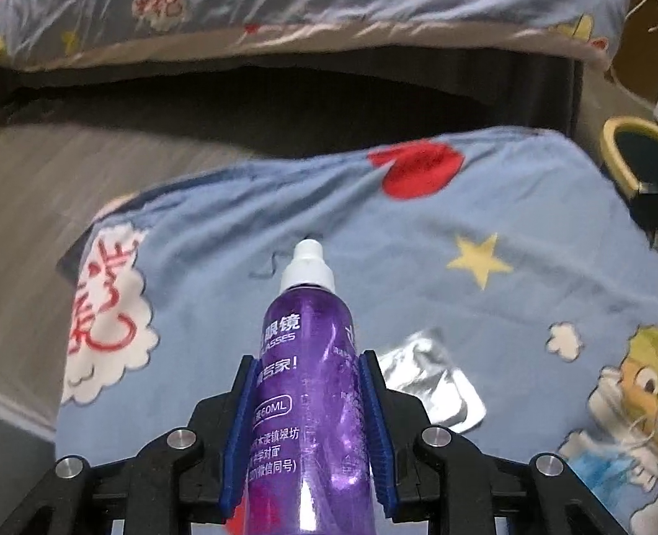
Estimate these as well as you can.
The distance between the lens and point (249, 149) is 0.736 m.
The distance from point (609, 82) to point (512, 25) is 1.189 m.
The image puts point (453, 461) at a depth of 0.065 m.
